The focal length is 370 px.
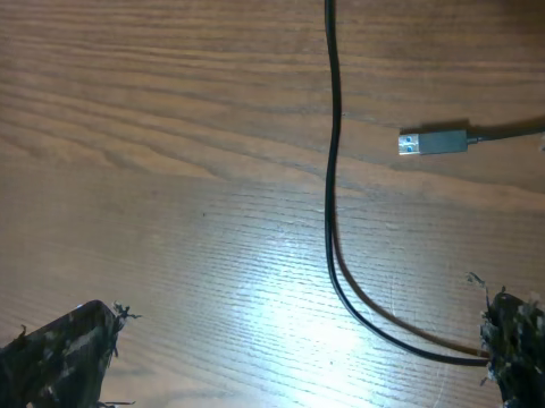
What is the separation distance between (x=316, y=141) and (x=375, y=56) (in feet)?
0.211

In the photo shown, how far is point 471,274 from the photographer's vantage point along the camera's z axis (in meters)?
0.229

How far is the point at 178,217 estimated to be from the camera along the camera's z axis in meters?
0.293

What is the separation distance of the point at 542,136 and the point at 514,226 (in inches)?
2.15

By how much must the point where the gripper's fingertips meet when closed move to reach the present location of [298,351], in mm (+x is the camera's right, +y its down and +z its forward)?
(15, 79, 186)

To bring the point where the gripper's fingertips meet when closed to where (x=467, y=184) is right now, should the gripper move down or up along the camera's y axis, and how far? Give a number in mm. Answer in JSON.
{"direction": "up", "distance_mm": 47}

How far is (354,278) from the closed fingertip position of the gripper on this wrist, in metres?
0.170

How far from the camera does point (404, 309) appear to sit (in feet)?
0.813

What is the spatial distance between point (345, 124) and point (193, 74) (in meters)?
0.116

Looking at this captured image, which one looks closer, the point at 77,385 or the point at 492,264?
the point at 77,385

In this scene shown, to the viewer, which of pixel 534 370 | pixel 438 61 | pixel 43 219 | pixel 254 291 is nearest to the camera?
pixel 534 370

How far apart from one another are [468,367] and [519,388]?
0.631 ft

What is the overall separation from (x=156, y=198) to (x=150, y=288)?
0.078 metres

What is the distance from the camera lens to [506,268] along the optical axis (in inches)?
8.72

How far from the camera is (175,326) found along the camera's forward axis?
31.5cm

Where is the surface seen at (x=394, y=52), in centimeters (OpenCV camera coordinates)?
(7.5, -9.3, 22.0)

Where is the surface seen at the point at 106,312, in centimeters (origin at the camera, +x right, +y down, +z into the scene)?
(-4.2, 2.7, 9.5)

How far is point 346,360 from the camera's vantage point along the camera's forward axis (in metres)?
0.269

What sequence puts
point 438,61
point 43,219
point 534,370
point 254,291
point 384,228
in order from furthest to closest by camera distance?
1. point 43,219
2. point 254,291
3. point 384,228
4. point 438,61
5. point 534,370

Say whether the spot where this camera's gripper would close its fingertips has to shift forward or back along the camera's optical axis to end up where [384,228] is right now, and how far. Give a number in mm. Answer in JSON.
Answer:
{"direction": "forward", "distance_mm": 147}

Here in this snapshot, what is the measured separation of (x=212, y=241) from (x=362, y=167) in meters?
0.127

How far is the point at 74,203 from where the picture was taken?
32.5 centimetres

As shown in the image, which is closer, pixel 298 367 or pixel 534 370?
pixel 534 370

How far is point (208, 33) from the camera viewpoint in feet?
0.844

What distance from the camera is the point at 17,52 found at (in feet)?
1.032

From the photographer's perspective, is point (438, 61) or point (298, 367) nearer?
point (438, 61)

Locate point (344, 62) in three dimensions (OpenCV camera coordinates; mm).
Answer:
(46, -90, 231)
